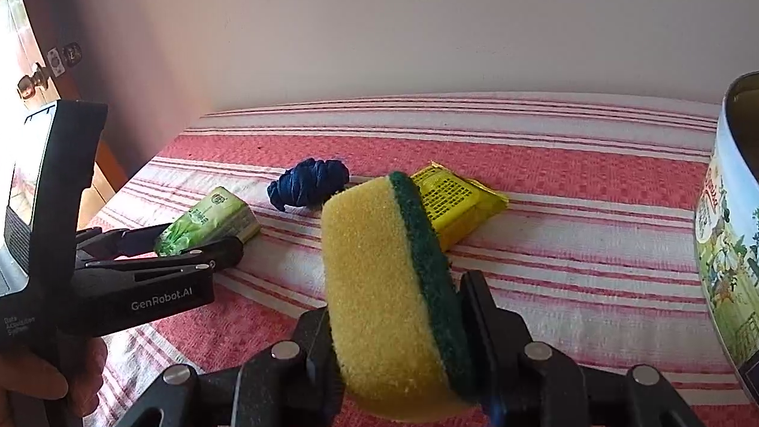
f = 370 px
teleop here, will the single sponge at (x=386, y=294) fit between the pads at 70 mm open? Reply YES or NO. YES
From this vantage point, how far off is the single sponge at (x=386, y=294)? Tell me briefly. The single sponge at (x=386, y=294) sits 81 mm from the camera.
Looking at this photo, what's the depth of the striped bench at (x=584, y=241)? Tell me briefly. The range from the camera to the striped bench at (x=584, y=241) is 172 mm.
